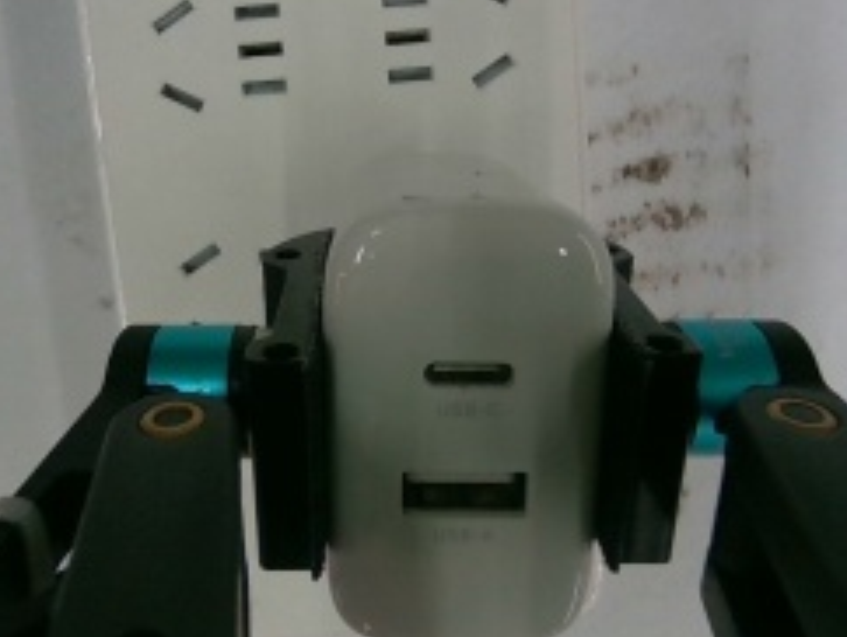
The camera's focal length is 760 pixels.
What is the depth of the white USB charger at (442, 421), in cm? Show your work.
Real size ≈ 2.9 cm
Edges: (334, 421), (596, 421)
Size in the image = 596 - 334 = 262 px
Depth = focal length × real size / size in the image = 760 × 2.9 / 262 = 8.4 cm
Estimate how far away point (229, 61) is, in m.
0.131
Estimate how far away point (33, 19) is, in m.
0.157
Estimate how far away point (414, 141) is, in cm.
13.3
